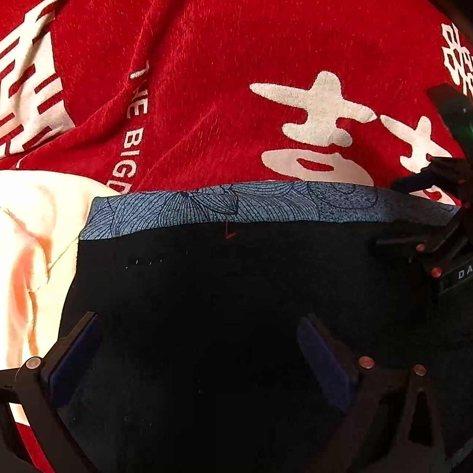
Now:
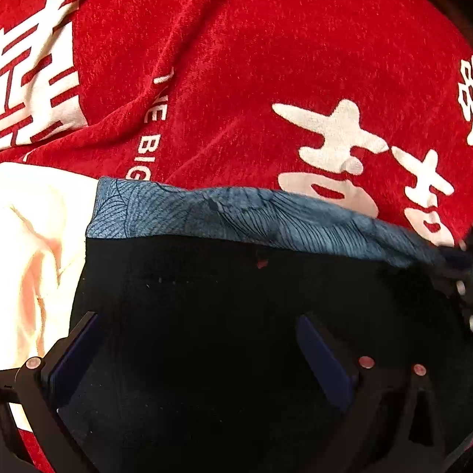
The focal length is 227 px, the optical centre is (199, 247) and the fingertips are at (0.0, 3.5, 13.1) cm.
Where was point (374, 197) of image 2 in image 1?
[366, 168]
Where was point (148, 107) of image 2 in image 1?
[128, 103]
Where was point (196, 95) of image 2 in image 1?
[173, 85]
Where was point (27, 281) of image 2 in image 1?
[18, 275]
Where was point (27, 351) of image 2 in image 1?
[20, 344]
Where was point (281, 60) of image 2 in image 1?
[252, 41]
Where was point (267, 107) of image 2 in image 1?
[244, 88]
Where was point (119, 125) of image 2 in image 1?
[102, 123]
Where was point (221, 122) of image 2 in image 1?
[201, 109]
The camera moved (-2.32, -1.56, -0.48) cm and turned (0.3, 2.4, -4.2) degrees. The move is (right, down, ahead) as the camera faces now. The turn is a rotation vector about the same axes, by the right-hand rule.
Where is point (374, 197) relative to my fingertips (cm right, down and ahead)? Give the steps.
Same point in image 1: (366, 168)
Lens distortion: too large to triangulate
Estimated depth ≈ 21.8 cm
Right of the camera ≈ 21.9 cm
Down from the camera ≈ -6.3 cm
Offset = (right, down, depth) - fingertips = (21.9, -6.3, 21.8) - (0.0, 3.5, 13.1) = (21.9, -9.8, 8.7) cm
Would closing now pinch that exact spot? no
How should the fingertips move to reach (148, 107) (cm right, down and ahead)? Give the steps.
Same point in image 1: (128, 103)
Lens distortion: too large to triangulate
Estimated depth ≈ 24.3 cm
Right of the camera ≈ -6.5 cm
Down from the camera ≈ -17.7 cm
Offset = (right, down, depth) - fingertips = (-6.5, -17.7, 24.3) - (0.0, 3.5, 13.1) = (-6.5, -21.2, 11.2) cm
Would closing now pinch that exact spot? no
